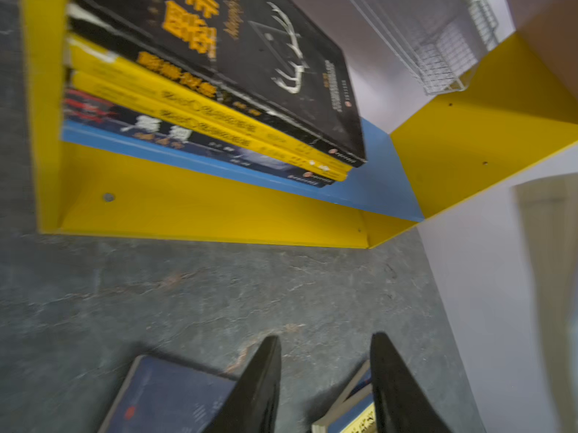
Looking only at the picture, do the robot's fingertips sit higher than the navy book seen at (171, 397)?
yes
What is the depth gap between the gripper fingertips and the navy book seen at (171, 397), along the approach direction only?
0.070 m
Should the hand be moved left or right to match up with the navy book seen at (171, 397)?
left
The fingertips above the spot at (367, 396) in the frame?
yes
